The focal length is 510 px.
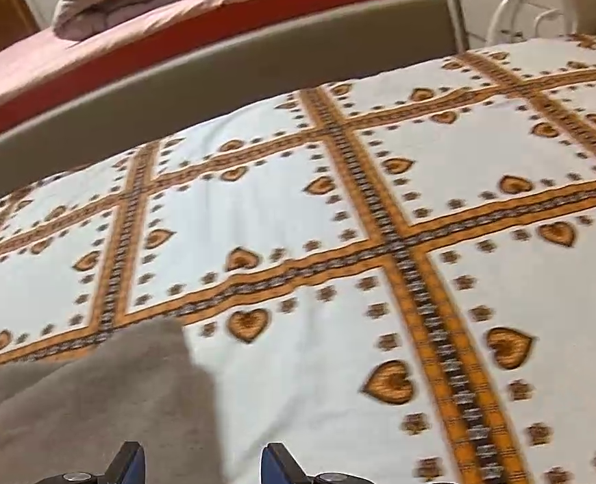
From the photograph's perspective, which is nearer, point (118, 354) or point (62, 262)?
point (118, 354)

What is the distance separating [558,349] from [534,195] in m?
0.13

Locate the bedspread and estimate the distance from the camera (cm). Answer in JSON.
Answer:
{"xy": [444, 270], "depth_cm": 28.4}

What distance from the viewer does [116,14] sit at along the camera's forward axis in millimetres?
1134

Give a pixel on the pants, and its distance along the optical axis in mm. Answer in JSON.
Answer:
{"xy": [12, 428], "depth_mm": 240}

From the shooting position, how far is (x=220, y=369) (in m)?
0.26

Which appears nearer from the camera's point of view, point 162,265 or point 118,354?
point 118,354

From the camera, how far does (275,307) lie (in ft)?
0.97

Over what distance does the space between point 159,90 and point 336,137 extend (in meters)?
0.70

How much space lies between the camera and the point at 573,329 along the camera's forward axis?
0.23 metres

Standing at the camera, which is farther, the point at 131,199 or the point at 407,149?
the point at 131,199

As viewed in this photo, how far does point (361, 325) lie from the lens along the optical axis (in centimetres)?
26.6

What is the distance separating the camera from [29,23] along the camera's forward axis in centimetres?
331.3

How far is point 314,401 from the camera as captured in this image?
23.4 centimetres

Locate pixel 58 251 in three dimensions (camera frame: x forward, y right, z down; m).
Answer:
(0.422, -0.212, 0.004)

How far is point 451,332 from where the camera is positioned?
24.8cm

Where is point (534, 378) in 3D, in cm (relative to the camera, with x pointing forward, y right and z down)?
(21.4, 11.2, 5.7)

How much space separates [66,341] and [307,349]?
0.562ft

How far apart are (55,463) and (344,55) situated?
1.02 m
